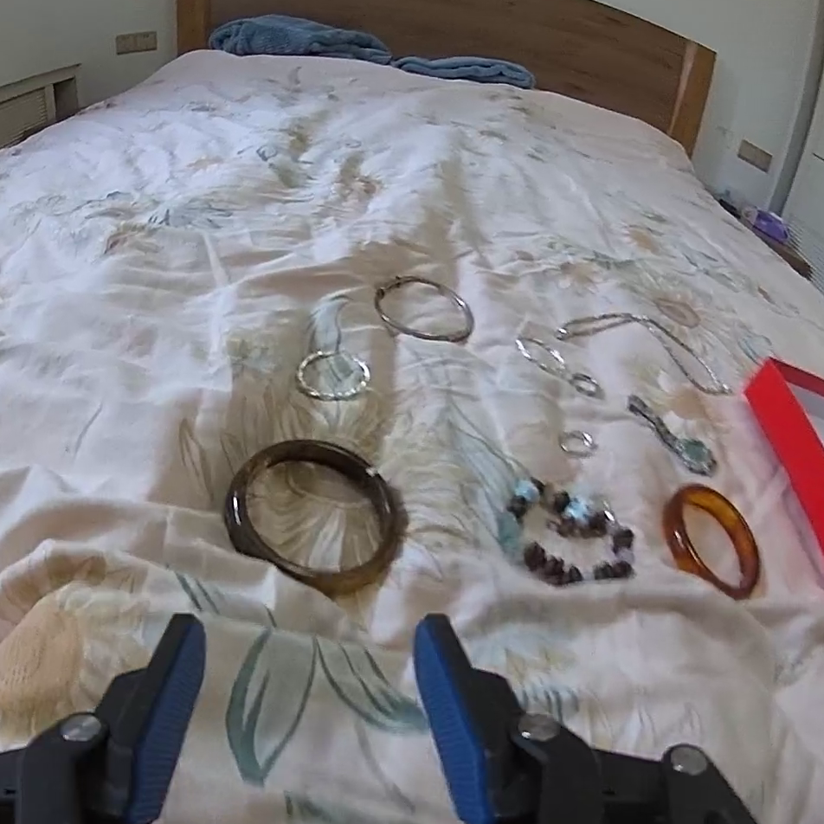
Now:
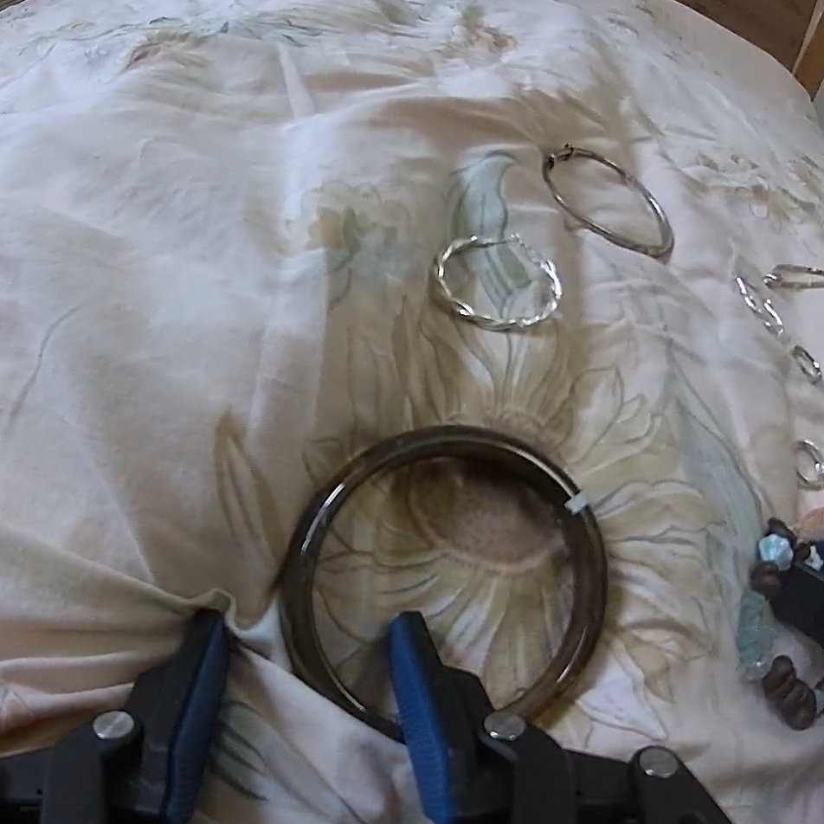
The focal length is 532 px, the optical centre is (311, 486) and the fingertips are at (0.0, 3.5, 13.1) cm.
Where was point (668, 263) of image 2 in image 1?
[466, 342]
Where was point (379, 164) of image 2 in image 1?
[260, 316]
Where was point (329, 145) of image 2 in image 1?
[232, 307]
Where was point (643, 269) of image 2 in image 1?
[439, 351]
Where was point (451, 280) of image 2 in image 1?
[306, 377]
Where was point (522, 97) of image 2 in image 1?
[360, 251]
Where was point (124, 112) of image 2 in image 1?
[112, 293]
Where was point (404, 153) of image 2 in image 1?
[275, 308]
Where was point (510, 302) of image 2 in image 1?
[339, 385]
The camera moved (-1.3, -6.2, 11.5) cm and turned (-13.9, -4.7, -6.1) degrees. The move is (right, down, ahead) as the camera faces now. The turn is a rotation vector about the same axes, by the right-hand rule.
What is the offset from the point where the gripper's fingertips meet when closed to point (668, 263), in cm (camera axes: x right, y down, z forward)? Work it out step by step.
In image 1: (466, 342)
Lens distortion: too large to triangulate
Estimated depth ≈ 17.4 cm
Right of the camera ≈ 15.2 cm
Down from the camera ≈ -9.5 cm
Offset = (right, down, depth) − fingertips = (15.2, -9.5, 17.4) − (0.0, 3.5, 13.1) = (15.2, -13.0, 4.3) cm
Would closing now pinch that exact spot? no
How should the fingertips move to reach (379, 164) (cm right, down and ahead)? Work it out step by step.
In image 1: (260, 316)
Lens distortion: too large to triangulate
Estimated depth ≈ 14.2 cm
Right of the camera ≈ 2.1 cm
Down from the camera ≈ -10.0 cm
Offset = (right, down, depth) − fingertips = (2.1, -10.0, 14.2) − (0.0, 3.5, 13.1) = (2.1, -13.5, 1.1) cm
Would closing now pinch that exact spot? no
